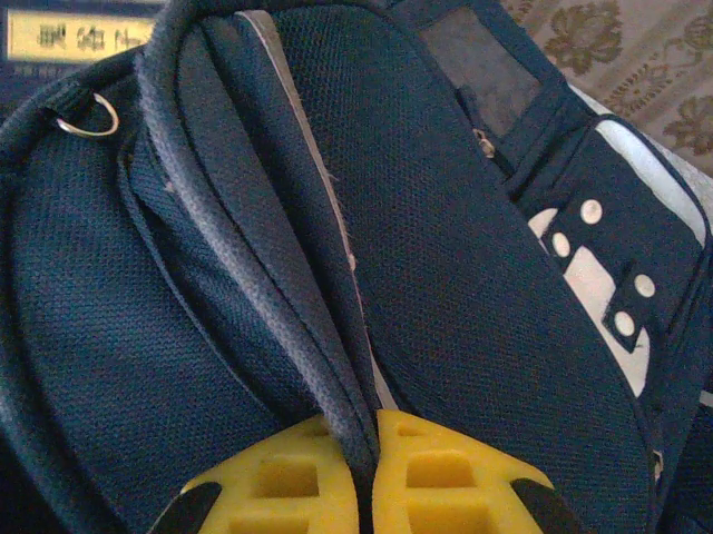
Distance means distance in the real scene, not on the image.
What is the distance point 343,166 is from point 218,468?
0.091m

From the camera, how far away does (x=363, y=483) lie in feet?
0.230

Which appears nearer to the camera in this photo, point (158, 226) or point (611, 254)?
point (158, 226)

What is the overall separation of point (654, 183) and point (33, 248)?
0.337 meters

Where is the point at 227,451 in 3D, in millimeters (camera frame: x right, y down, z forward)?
(-28, 40, 93)

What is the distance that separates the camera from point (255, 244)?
70mm

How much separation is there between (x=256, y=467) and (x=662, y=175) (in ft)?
1.083

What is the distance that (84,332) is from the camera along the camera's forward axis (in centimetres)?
9.1

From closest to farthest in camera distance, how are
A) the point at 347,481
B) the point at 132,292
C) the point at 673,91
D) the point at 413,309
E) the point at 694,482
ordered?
the point at 347,481, the point at 132,292, the point at 413,309, the point at 694,482, the point at 673,91

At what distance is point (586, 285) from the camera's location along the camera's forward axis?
0.247 m

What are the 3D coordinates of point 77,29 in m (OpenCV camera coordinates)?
(-0.185, -0.156, 0.282)

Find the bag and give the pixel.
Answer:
(468, 289)

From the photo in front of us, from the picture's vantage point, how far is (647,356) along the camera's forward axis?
0.809 ft

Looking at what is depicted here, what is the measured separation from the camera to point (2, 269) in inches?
3.57

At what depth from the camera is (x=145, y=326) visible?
9.3 centimetres

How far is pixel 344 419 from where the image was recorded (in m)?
0.069

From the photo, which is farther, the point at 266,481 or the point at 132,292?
the point at 132,292
